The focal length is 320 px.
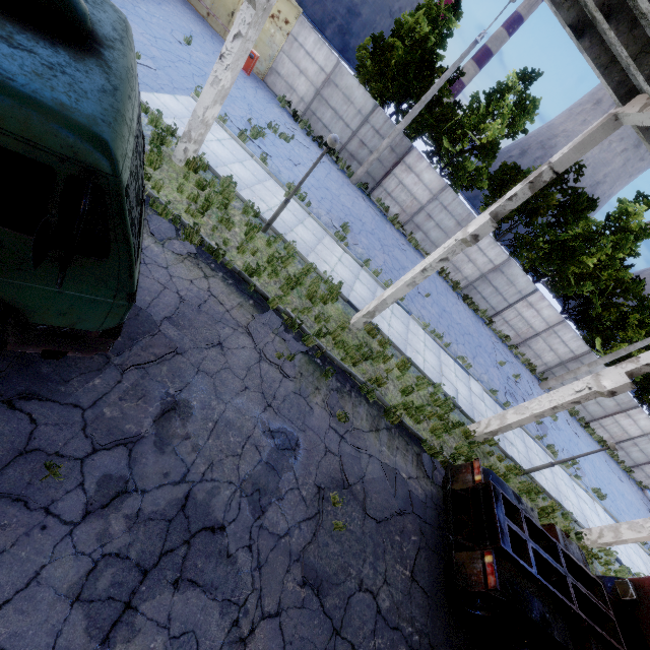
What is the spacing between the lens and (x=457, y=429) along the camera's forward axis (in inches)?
447

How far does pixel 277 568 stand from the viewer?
16.4 ft

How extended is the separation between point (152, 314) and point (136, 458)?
8.44ft

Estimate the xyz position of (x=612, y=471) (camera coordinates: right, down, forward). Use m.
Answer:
(20.58, 10.49, 23.23)

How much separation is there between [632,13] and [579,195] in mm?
18480

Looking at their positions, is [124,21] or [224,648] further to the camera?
[224,648]

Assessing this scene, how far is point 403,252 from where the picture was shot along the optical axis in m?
19.0

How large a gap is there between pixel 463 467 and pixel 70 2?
10.0 metres

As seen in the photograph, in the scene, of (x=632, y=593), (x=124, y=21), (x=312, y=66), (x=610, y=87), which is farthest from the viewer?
(x=312, y=66)

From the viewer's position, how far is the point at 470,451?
34.3ft

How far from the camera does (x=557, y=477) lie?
15172 millimetres

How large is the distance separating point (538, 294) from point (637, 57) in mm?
18617

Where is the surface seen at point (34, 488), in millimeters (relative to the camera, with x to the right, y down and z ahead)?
(-3342, 1872, 3732)

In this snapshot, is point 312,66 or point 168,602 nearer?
point 168,602

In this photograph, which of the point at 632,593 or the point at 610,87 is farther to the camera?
the point at 632,593

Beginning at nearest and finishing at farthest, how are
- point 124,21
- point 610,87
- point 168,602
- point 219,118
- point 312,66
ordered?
point 124,21, point 168,602, point 610,87, point 219,118, point 312,66

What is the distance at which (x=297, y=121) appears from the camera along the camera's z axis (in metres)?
19.1

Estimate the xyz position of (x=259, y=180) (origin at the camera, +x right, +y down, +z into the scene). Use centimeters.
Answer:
(-239, -529, 1188)

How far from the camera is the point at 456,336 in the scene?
16.9 m

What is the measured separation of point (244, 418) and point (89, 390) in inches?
97.1

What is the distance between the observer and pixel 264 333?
7.63 meters

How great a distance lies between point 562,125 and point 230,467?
96.5 m

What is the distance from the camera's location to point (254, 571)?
15.7ft
